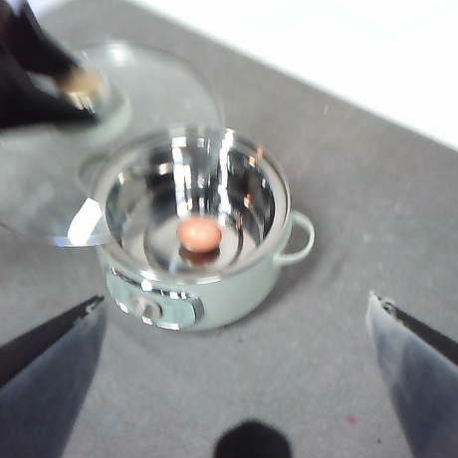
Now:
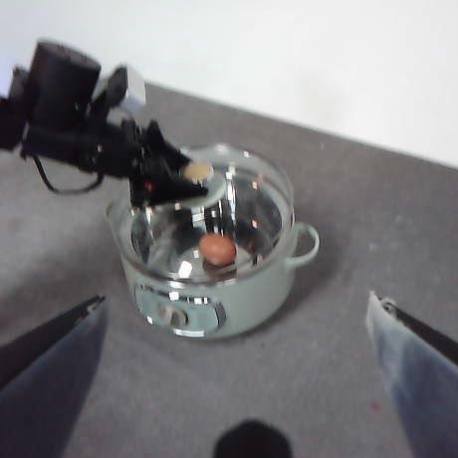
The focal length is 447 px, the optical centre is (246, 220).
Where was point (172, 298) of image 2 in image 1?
[145, 288]
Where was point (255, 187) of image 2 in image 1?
[252, 164]
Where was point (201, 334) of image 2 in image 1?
[176, 327]
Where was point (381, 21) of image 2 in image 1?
out of view
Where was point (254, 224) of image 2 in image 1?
[245, 203]
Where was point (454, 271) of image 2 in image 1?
[449, 274]
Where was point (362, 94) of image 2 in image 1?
[379, 57]
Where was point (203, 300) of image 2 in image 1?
[180, 295]
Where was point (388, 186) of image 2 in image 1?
[391, 168]
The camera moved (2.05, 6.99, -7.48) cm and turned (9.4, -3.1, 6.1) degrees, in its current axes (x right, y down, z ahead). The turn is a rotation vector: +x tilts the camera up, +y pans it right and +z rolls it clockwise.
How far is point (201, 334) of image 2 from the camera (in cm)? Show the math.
Same point in image 1: (176, 327)
Lens distortion: small
Corrected for the turn = (176, 327) rotated by (-9.4, 3.1, -6.1) degrees = (214, 413)
Shift in y = 413 - 334 = 79 px
Pixels from centre = 413 - 220 = 193 px
Depth = (focal length * move down - pixels from centre * move ahead) / shift = (447 * 6.99 - 193 * (-7.48)) / 79 = (3124.53 - (-1443.64)) / 79 = 4568.17 / 79 = 57.8 cm
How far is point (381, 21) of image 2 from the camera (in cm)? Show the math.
Same point in image 1: out of view, so can't triangulate
Depth by eye ~ 77.2 cm
